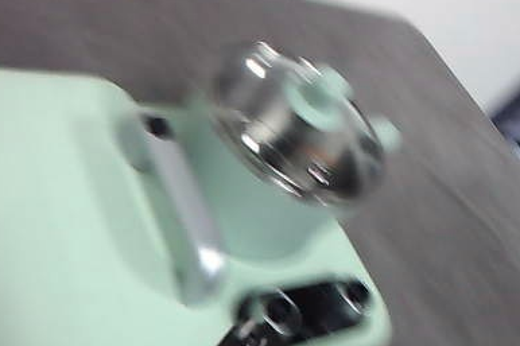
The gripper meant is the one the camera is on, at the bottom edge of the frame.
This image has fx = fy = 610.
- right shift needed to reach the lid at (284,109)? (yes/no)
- Yes.
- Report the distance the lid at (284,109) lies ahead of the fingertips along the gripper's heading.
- 0.337 m.
